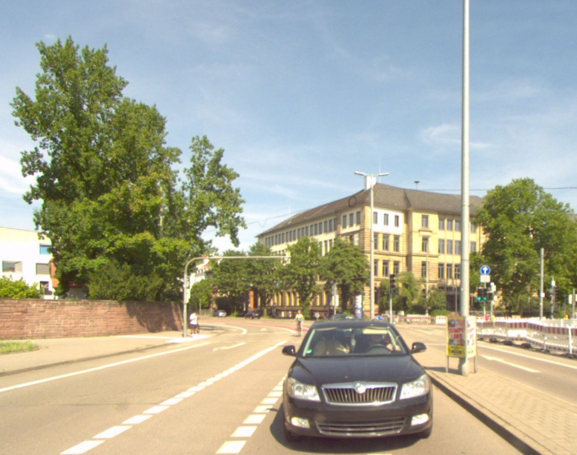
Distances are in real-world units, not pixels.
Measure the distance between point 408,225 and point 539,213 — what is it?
2423cm

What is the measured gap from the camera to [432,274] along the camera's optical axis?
77410mm

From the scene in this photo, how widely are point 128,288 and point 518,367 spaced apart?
2544 cm

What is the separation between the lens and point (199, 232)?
36.5m

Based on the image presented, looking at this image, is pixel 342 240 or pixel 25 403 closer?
pixel 25 403

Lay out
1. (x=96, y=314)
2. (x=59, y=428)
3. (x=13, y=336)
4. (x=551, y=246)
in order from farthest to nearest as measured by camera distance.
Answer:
(x=551, y=246), (x=96, y=314), (x=13, y=336), (x=59, y=428)

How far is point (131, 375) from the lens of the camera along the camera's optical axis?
12.9 meters

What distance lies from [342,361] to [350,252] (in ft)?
204

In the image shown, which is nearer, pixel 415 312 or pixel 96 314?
pixel 96 314

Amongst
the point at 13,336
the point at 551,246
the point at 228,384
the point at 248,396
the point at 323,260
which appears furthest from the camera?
the point at 323,260

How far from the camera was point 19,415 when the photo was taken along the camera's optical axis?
8026 mm

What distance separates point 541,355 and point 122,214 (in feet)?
91.0

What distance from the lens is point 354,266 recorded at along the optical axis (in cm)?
6533

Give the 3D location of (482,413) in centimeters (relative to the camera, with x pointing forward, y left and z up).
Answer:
(598, -286, -269)

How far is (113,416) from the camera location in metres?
7.64

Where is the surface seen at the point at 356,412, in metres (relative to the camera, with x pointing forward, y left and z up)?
(4.32, -0.71, -1.88)

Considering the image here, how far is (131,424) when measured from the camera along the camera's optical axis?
690cm

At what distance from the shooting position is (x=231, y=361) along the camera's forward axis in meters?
15.4

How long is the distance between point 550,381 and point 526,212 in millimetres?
58262

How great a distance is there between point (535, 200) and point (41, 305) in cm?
5901

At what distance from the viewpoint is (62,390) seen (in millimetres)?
10525

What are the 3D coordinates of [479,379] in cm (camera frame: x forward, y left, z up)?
(902, -419, -325)

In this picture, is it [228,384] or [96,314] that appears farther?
[96,314]
